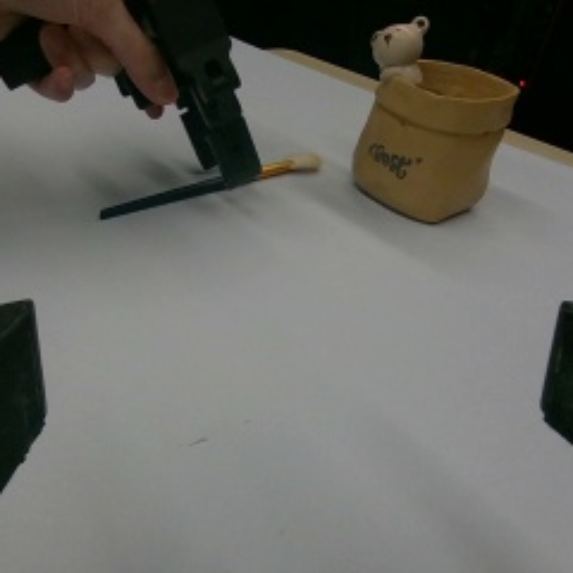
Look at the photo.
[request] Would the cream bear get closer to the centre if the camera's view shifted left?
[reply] No.
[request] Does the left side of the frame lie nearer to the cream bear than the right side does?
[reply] No.
